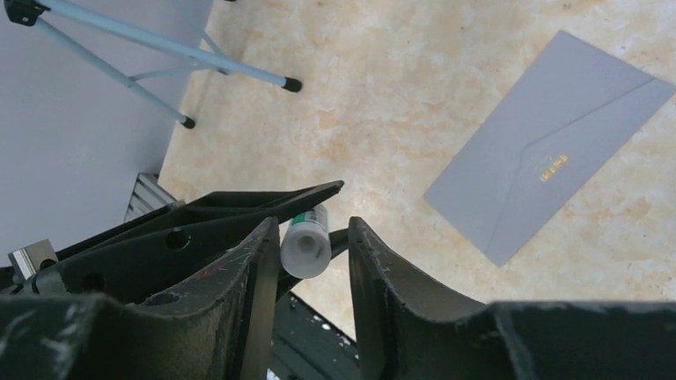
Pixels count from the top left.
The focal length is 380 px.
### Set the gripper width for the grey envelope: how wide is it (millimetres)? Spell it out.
one hundred eleven millimetres

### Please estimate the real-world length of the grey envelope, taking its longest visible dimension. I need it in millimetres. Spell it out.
two hundred twenty millimetres

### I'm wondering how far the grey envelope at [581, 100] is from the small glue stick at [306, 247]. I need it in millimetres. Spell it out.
three hundred forty-one millimetres

